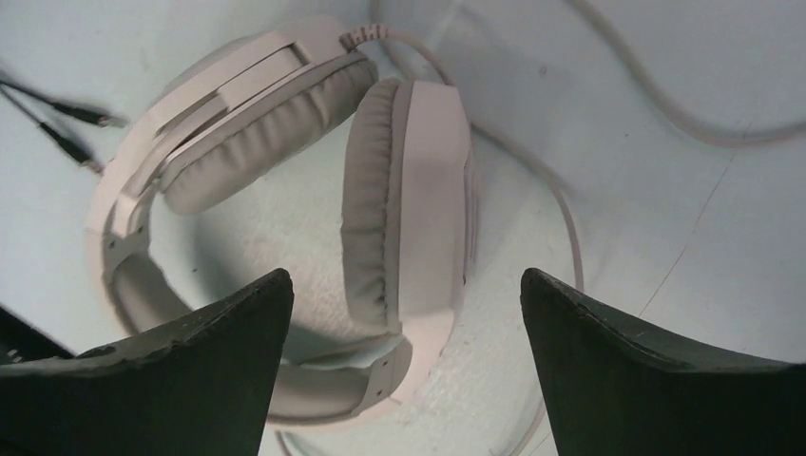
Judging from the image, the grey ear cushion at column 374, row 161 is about 3.7 inches long.
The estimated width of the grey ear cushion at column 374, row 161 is 0.8 inches.
